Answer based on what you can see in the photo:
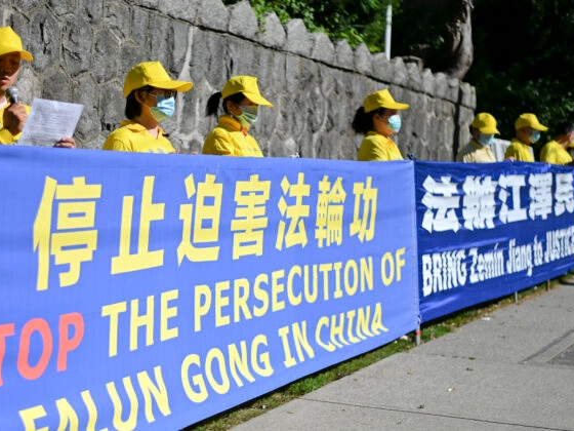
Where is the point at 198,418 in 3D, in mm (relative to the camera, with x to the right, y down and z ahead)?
(-450, 1029, 5188)

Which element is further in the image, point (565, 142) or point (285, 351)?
point (565, 142)

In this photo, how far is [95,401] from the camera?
4.44 metres

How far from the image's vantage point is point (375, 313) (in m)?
7.62

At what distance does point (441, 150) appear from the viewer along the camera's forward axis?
53.1 feet

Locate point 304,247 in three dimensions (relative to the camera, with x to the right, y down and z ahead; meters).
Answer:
(0.11, 0.21, 6.51)

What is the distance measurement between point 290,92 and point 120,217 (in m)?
7.11

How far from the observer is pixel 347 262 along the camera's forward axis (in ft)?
23.4

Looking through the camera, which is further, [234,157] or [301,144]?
[301,144]

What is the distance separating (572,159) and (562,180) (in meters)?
2.46

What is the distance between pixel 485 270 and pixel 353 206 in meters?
3.24

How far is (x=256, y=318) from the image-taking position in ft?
19.3

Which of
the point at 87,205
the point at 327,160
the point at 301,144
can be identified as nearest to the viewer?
the point at 87,205

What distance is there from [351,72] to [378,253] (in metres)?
5.75

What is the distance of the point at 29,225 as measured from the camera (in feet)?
13.1

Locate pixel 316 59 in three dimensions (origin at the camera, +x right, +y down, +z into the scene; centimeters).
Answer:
(34, -184, 1203)

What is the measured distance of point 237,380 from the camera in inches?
223

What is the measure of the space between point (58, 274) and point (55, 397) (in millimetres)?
503

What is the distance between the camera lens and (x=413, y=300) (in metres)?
8.35

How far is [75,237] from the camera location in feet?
14.1

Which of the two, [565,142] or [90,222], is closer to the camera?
[90,222]

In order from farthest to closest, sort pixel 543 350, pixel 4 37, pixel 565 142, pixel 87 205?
pixel 565 142, pixel 543 350, pixel 4 37, pixel 87 205

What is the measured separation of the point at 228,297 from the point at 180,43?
15.0ft
